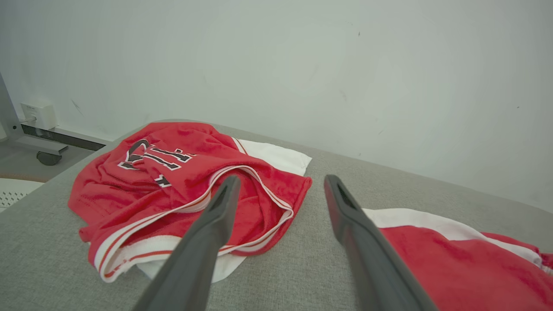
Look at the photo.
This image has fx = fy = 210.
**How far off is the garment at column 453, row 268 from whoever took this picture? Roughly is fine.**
7 inches

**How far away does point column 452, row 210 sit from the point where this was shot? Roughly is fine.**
12 inches

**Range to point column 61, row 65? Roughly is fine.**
25 inches

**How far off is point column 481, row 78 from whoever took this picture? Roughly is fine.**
23 inches

